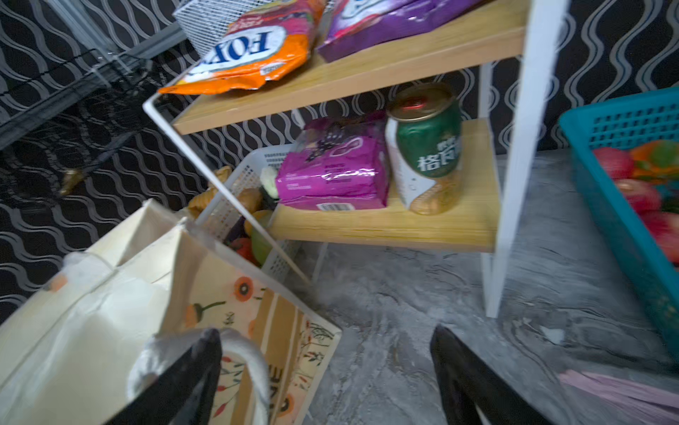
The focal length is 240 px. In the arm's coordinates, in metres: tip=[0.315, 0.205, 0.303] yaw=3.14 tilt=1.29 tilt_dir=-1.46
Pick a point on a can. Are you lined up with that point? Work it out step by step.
Can: at (425, 120)
Where the gripper would land if it went straight down: (410, 423)
Offset right in the picture: about 0.082 m
Offset up in the picture: about 0.147 m
Picture right, in the arm's axes = (cos(yaw), sin(yaw)) = (cos(3.14), sin(3.14)) = (-1.000, 0.002)
Picture up, in the arm's axes = (-sin(yaw), cos(yaw)) = (-0.002, -1.000)
Move = offset right * picture right + offset up * picture up = 0.082 * (-1.000, 0.002) + 0.147 * (-0.002, -1.000) = (-0.082, -0.147) m
Target = tip + move = (0.315, 0.205) + (-0.082, -0.147) = (0.233, 0.058) m
Length of the move = sqrt((-0.082)^2 + (-0.147)^2) = 0.168 m
Lined up (within 0.02 m)? 0.168 >= 0.02, so no
